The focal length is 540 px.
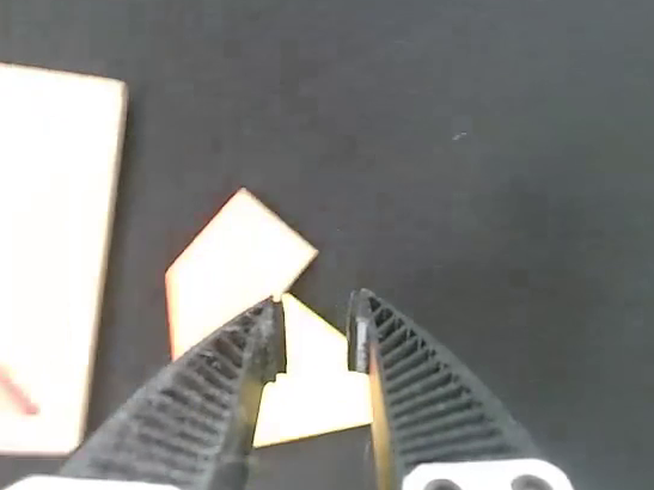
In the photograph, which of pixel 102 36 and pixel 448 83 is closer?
pixel 102 36

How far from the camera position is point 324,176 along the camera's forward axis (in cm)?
21.0

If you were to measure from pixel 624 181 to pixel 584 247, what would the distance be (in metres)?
0.037

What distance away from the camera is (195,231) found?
0.198 m

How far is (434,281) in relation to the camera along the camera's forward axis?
0.698ft

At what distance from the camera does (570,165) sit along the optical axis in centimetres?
23.2

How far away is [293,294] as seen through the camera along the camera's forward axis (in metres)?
0.201

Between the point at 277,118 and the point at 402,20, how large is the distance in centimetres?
6.9

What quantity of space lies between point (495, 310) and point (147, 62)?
0.538ft

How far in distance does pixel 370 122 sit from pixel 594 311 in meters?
0.121

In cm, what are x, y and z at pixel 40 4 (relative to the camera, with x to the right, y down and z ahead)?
(-10.5, -8.8, 19.9)

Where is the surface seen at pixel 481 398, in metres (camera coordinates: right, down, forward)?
(0.027, 0.027, 0.095)

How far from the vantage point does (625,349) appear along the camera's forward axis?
0.738ft

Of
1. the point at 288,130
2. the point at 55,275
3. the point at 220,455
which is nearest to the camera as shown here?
the point at 220,455

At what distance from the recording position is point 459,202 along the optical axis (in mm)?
220

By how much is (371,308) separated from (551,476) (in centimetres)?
6.0

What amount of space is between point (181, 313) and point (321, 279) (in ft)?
0.170

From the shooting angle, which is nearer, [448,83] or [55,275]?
[55,275]

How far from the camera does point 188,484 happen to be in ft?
0.260

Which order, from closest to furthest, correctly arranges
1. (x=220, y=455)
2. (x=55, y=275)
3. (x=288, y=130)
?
(x=220, y=455), (x=55, y=275), (x=288, y=130)

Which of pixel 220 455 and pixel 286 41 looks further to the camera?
pixel 286 41

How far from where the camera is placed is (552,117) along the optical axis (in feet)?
0.768

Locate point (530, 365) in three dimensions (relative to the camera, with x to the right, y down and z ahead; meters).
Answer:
(0.081, 0.048, 0.216)
